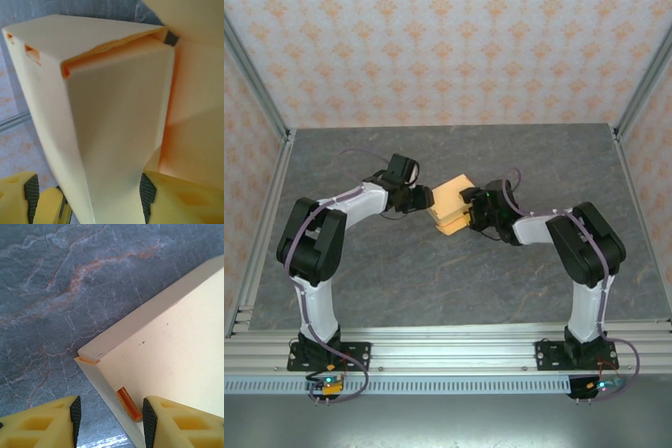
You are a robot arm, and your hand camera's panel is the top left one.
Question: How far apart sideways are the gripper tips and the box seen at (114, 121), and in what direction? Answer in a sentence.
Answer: For the fingers to line up with the box seen at (114, 121), the hand should shift 0.4 in right.

